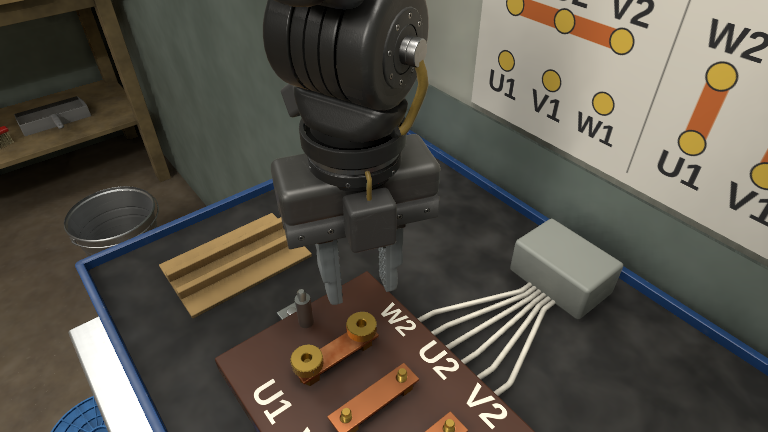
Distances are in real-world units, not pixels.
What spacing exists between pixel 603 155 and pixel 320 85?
0.35 m

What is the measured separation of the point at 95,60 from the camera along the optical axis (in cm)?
230.7

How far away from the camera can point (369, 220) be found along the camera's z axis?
0.34m

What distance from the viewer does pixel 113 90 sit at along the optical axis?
7.509 feet

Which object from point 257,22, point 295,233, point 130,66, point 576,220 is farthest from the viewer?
point 130,66

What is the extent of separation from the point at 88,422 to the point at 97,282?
0.87 metres

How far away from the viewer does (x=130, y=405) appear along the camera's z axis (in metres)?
0.49

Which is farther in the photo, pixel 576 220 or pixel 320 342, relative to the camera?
pixel 576 220

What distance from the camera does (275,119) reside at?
117.6cm

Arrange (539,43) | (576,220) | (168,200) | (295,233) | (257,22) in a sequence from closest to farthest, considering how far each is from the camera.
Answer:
(295,233) → (539,43) → (576,220) → (257,22) → (168,200)

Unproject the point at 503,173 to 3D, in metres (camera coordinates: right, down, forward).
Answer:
(0.149, -0.053, 0.654)

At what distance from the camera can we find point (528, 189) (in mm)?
631

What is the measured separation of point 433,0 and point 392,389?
45.4cm

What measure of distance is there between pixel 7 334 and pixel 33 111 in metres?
0.96

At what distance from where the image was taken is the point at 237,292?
54.1 cm

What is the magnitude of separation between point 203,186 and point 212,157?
33.2 centimetres

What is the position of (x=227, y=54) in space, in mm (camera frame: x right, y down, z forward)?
(-372, -384, 1246)

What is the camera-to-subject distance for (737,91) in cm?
40.5

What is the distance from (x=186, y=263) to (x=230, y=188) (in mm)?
1224

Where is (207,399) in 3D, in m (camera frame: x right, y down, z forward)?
(-0.153, 0.159, 0.455)

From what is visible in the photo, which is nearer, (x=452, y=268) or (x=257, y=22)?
(x=452, y=268)

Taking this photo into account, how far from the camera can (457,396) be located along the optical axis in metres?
0.43

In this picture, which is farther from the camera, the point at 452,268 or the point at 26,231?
the point at 26,231
